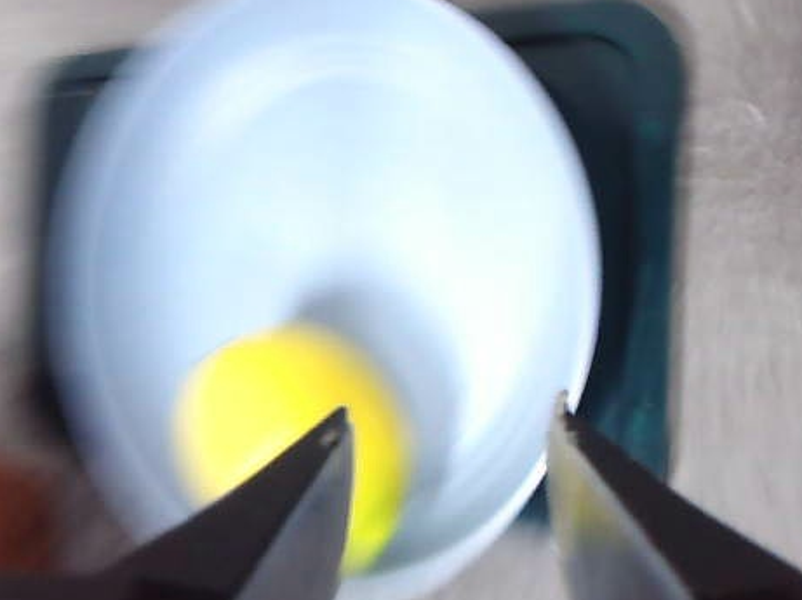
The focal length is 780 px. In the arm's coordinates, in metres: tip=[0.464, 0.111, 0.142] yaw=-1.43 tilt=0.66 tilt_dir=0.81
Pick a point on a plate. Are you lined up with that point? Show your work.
Plate: pixel (336, 157)
Spot straight below the gripper: (626, 428)
Gap right in the image ≈ -0.093 m
Gap up in the image ≈ 0.087 m
Image right, in the arm's axes = (cos(yaw), sin(yaw)) = (cos(-1.43), sin(-1.43)) = (0.140, -0.990)
Image up, in the arm's axes = (-sin(yaw), cos(yaw)) = (0.990, 0.140)
Move = gap right × image right + gap up × image up = -0.093 × (0.140, -0.990) + 0.087 × (0.990, 0.140) = (0.073, 0.104) m
New position = tip + move = (0.464, 0.111) + (0.073, 0.104) = (0.537, 0.215) m
Distance to move = √(0.073² + 0.104²) = 0.127 m
Lined up (within 0.02 m)? 0.127 ≥ 0.02, so no
